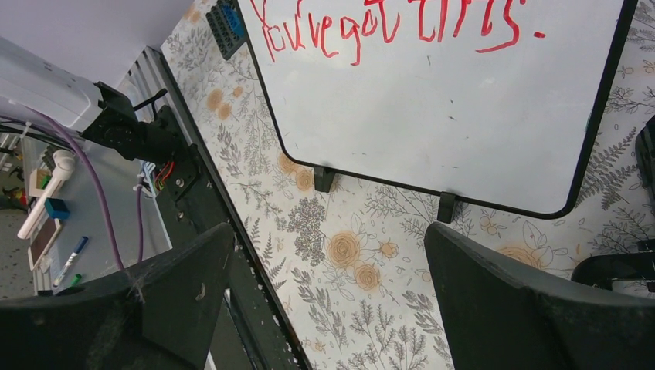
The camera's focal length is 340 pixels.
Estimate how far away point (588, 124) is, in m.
0.210
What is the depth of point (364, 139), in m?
0.328
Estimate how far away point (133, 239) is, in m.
0.607
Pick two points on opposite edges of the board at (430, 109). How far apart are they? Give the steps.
True span ≈ 29.8 cm
Opposite edges: (269, 109), (602, 109)
Span in pixels = 602 - 269 = 333 px
